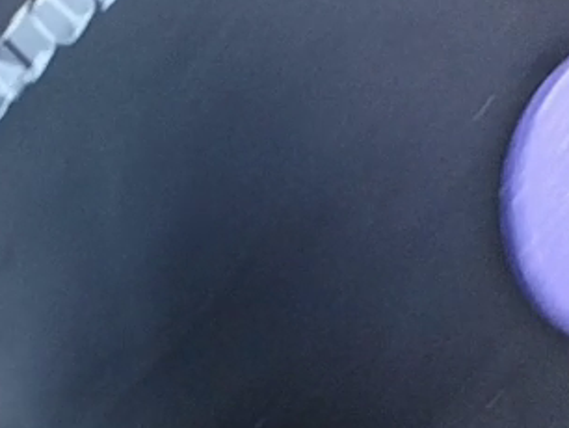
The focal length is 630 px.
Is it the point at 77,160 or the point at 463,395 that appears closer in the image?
the point at 77,160

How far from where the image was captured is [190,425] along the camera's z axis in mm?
85

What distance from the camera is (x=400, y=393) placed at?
92 mm

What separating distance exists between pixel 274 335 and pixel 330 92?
0.033 meters

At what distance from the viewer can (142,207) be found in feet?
0.254

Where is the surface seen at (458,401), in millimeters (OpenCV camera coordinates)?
(28, 29, 95)

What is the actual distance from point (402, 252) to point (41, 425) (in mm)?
56

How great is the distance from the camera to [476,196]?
8.8 centimetres

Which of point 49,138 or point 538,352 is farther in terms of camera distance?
point 538,352

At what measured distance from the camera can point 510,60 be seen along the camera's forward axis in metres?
0.084

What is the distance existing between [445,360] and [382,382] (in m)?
0.011

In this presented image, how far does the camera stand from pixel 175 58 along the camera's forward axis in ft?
0.244

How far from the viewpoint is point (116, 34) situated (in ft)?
0.236

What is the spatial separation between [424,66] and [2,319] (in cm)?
6.5

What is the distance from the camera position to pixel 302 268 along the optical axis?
0.275ft

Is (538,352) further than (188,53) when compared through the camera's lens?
Yes

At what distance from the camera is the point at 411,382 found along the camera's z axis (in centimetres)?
9.2

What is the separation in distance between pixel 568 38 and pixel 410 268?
0.042 meters

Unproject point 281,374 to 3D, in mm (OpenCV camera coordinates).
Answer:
(0, 22, 87)

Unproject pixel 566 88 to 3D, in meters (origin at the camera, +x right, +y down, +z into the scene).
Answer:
(0.040, -0.018, 0.083)
